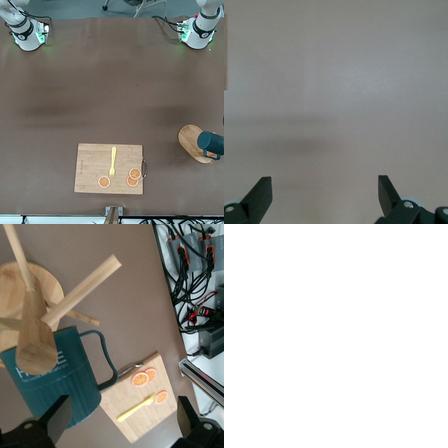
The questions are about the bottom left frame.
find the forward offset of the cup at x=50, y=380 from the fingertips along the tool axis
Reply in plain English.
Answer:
11 mm in the pointing direction.
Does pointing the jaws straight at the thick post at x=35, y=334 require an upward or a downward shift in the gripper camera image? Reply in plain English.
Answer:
Looks like up.
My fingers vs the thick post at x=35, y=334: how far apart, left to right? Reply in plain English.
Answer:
For the thick post at x=35, y=334: 59 mm to the left.
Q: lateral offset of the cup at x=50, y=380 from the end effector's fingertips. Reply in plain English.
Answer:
Something like 72 mm to the left.
